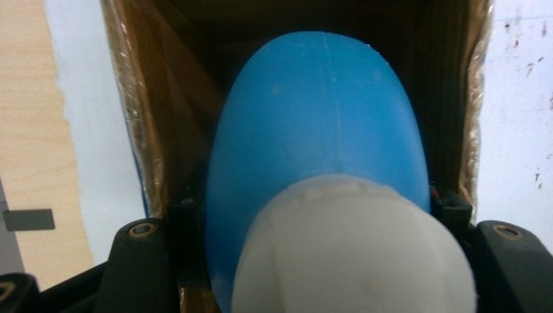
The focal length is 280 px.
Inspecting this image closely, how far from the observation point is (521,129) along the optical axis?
0.821 ft

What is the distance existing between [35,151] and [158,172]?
0.25 metres

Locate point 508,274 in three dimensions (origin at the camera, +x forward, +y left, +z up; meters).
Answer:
(0.063, -0.052, -0.026)

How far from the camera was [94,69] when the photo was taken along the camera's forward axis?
23.6 centimetres

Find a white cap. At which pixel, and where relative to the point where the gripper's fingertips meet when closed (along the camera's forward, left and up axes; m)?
(352,254), offset (-0.057, -0.006, -0.012)

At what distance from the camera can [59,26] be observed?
0.23 metres

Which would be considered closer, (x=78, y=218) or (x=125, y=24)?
(x=125, y=24)

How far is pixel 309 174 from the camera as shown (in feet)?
0.24

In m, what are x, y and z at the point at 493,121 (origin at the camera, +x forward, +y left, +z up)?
(0.248, -0.192, 0.031)

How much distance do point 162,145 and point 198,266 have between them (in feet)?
0.13

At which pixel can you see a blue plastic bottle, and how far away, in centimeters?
[320,111], 7.8 centimeters

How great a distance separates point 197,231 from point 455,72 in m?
0.09

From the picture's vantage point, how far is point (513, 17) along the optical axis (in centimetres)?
23.3

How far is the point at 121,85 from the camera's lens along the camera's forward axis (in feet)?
0.24

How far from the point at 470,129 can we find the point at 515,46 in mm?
235

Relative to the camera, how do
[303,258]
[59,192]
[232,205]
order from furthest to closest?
1. [59,192]
2. [232,205]
3. [303,258]

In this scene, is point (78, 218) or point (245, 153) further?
point (78, 218)

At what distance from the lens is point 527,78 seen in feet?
0.79

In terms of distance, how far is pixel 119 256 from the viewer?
6.9 centimetres
